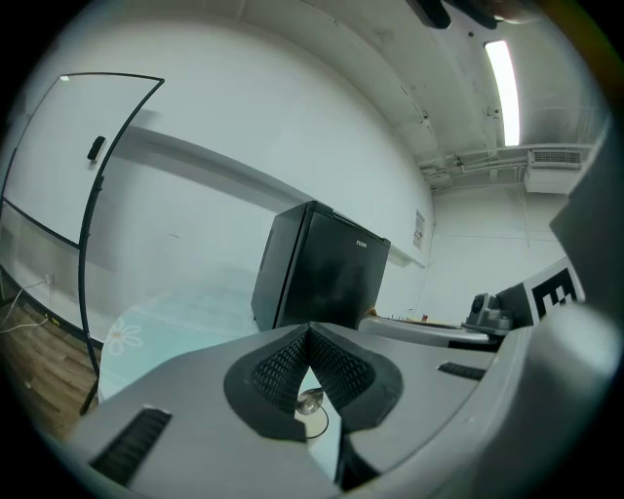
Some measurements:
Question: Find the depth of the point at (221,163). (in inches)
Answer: Its depth is about 28.0 in.

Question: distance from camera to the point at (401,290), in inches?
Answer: The point at (401,290) sits about 79.0 in away.

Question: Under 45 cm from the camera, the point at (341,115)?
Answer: no

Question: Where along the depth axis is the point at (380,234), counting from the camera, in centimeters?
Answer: Somewhere near 140.4 cm.

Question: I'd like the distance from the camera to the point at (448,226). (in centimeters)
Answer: Roughly 215.7 cm.

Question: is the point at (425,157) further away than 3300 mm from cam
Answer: no

